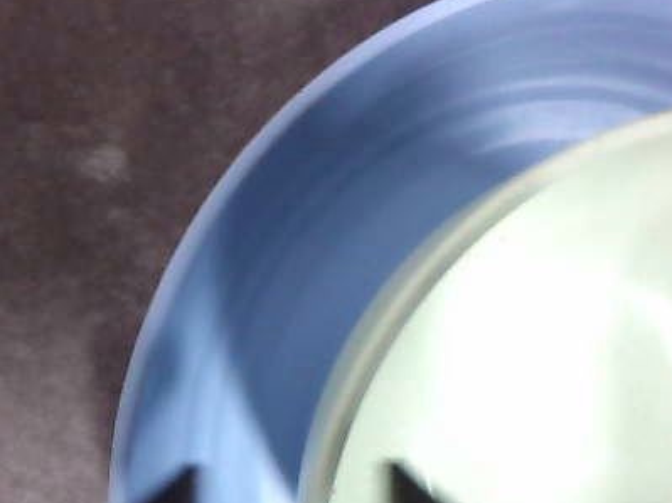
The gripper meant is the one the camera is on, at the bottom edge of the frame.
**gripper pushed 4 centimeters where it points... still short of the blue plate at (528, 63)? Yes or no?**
yes

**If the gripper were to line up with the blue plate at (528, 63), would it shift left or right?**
right

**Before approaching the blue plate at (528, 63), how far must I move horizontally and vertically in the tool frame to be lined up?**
right 4.6 centimeters and up 6.2 centimeters

